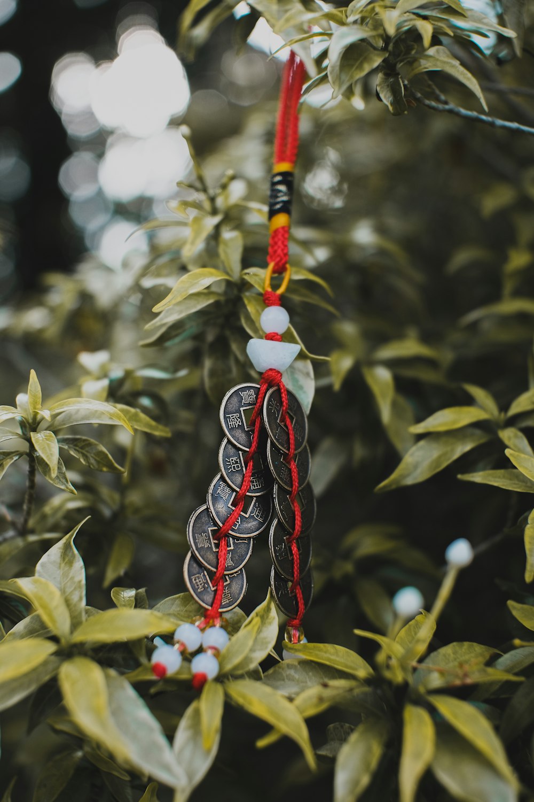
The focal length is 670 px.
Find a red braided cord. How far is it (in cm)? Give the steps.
Location: (242, 493)
Endpoints: (206, 621), (271, 368)
Span in pixels = sqrt((271 - 206)**2 + (621 - 368)**2) = 261 px
Real span ~ 9.6 cm
Depth = focal length * real span / span in pixels = 670 * 9.6 / 261 = 24.6 cm
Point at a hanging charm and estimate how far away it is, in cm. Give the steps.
Location: (257, 456)
Endpoints: (199, 687), (300, 62)
Span in pixels = sqrt((300 - 199)**2 + (687 - 62)**2) = 633 px
Real span ~ 24.3 cm
Depth = focal length * real span / span in pixels = 670 * 24.3 / 633 = 25.7 cm
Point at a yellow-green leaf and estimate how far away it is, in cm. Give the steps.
Location: (432, 456)
Endpoints: (375, 488), (483, 431)
Span in pixels = sqrt((483 - 375)**2 + (488 - 431)**2) = 122 px
Real span ~ 5.4 cm
Depth = focal length * real span / span in pixels = 670 * 5.4 / 122 = 29.7 cm
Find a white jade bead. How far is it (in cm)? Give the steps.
Location: (271, 354)
Endpoints: (246, 352), (296, 354)
Span in pixels = sqrt((296 - 246)**2 + (354 - 352)**2) = 50 px
Real span ~ 2.0 cm
Depth = focal length * real span / span in pixels = 670 * 2.0 / 50 = 26.8 cm
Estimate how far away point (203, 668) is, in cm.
21.4
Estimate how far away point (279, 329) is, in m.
0.272
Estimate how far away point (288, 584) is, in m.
0.257
